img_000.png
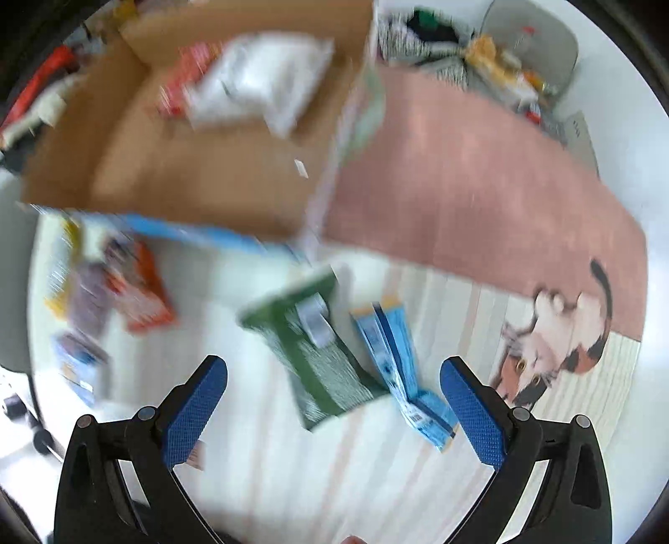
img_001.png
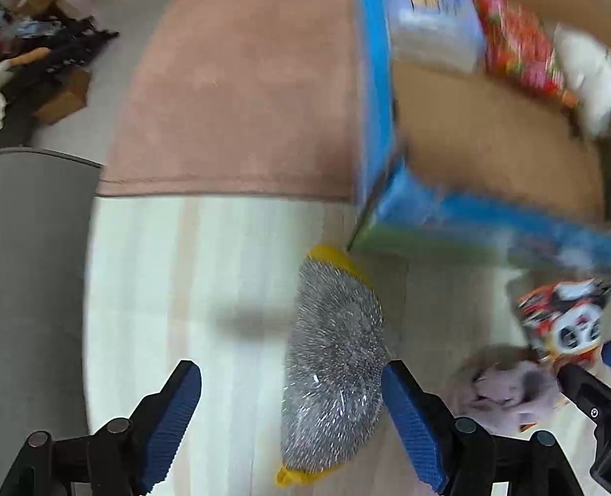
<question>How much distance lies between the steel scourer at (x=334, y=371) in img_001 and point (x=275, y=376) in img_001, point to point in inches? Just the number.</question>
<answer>1.9</answer>
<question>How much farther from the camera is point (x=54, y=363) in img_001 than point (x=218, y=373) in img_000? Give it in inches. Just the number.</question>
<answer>2.6</answer>
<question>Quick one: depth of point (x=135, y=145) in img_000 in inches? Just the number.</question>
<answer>7.9</answer>
